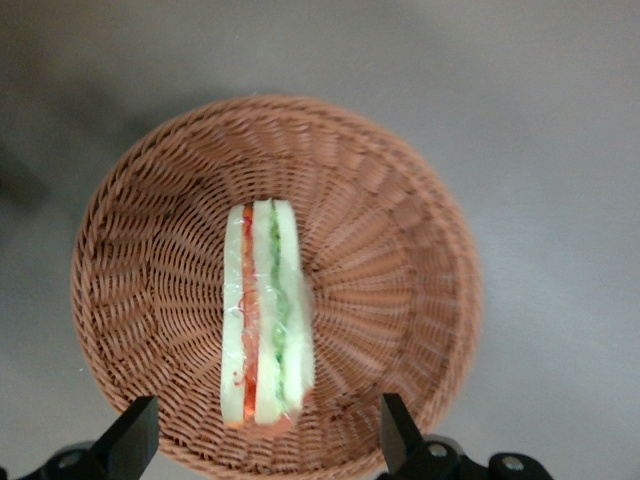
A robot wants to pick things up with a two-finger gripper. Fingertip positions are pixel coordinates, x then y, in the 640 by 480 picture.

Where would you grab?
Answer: [[213, 309], [326, 305]]

